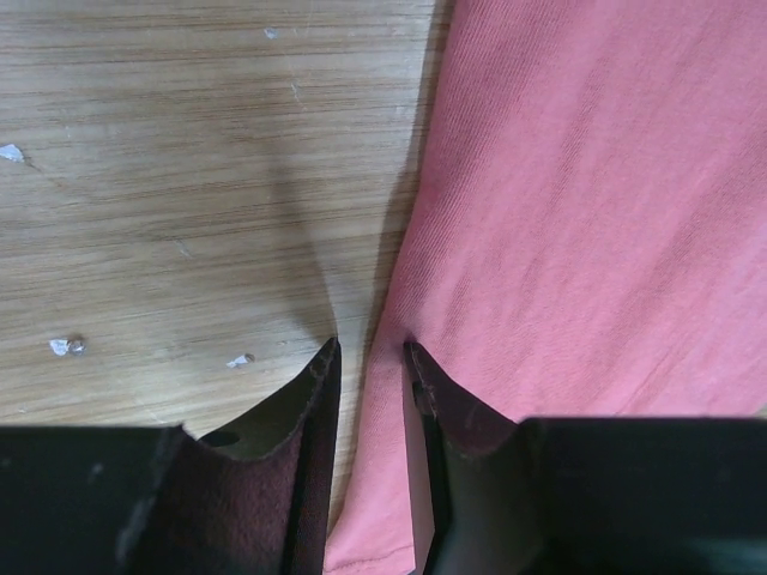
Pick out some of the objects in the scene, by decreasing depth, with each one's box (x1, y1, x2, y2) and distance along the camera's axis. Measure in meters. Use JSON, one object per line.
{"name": "pink cloth", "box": [326, 0, 767, 575], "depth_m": 0.148}
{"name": "small white fragment", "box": [49, 339, 70, 357], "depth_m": 0.124}
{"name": "small white fragment", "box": [0, 144, 25, 163], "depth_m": 0.093}

